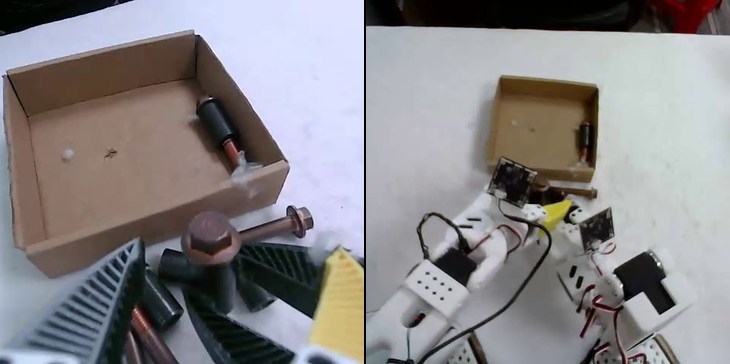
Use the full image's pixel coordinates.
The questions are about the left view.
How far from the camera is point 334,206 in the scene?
10.37 inches

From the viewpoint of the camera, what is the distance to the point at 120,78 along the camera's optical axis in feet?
0.92

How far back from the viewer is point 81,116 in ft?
0.88

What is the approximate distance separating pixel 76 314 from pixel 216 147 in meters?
0.20

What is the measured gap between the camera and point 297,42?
0.36 meters

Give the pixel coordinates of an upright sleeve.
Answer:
[222,290]

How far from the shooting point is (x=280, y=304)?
0.22m

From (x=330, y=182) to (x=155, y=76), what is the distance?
167 mm

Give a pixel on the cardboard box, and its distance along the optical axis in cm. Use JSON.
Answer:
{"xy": [35, 220], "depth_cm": 21.0}

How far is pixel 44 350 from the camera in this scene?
80 millimetres

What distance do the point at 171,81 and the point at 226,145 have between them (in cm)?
8.9

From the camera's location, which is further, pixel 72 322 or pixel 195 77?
pixel 195 77

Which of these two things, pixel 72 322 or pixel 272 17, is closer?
pixel 72 322

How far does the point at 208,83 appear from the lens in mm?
288

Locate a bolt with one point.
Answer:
(209, 237)

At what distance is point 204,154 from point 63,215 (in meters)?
0.12

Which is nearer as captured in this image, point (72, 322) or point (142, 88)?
point (72, 322)

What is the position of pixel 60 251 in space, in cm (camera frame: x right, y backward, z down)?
(-6.7, -18.6, 3.8)

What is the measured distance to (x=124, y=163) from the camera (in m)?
0.25

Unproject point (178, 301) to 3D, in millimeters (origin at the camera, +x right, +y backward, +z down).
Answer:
(-2, -208, 72)
